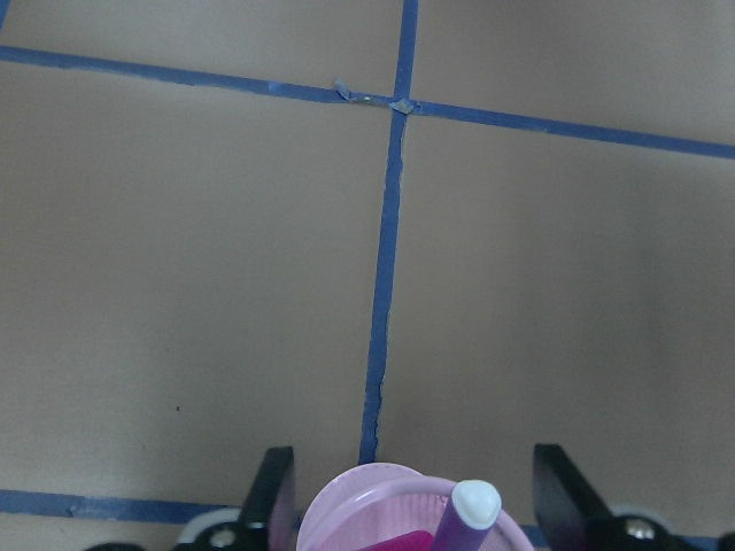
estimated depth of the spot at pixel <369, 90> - 330 millimetres.
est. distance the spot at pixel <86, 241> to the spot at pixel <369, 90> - 185 millimetres.
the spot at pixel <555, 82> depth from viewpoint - 346 millimetres.
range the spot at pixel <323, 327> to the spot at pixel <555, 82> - 220 millimetres.
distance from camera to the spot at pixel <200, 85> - 318 millimetres.
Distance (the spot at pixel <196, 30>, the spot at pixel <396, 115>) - 134 millimetres.
